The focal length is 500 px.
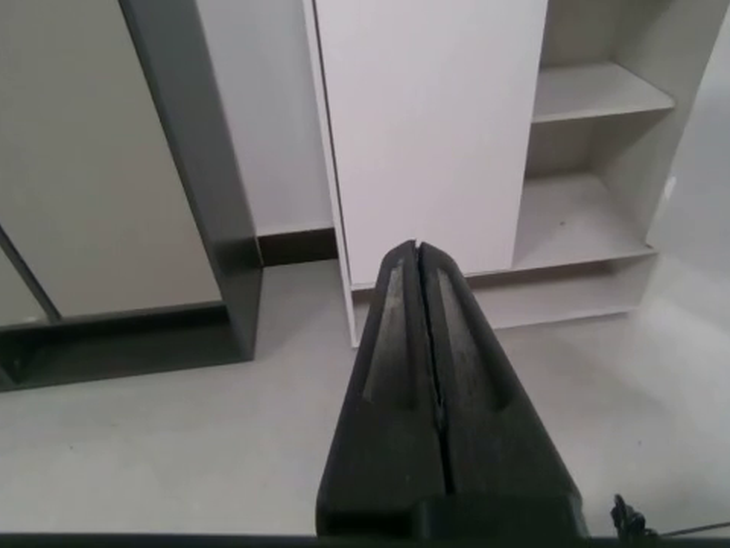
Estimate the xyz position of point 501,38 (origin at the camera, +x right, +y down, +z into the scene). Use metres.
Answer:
(0.164, -0.282, 0.589)

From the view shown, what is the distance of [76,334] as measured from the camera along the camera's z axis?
90.8cm

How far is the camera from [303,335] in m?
0.926

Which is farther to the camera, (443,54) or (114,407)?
(114,407)

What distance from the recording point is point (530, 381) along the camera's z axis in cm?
82.2

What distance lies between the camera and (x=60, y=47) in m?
0.541

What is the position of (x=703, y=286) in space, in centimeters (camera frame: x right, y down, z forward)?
(68.2, 2.7, 96.3)

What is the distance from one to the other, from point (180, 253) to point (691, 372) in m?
0.859

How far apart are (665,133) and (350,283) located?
544 mm

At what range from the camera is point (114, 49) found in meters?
0.546

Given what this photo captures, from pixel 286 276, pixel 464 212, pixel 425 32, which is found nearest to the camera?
pixel 425 32

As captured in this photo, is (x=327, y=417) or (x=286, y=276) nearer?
(x=327, y=417)

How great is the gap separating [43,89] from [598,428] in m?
0.882

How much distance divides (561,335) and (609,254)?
17.1 cm

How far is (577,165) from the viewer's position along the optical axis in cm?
100.2

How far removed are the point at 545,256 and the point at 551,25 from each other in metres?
0.402

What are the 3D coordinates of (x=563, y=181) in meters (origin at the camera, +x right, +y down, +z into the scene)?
(0.398, -0.183, 0.978)

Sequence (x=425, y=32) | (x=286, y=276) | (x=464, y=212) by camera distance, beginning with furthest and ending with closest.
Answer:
(x=286, y=276) → (x=464, y=212) → (x=425, y=32)

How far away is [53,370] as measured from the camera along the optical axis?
858mm

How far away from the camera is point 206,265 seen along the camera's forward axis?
0.732 meters

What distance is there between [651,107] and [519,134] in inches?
8.92

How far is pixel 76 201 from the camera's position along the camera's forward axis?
65.1 centimetres

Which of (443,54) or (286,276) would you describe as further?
(286,276)
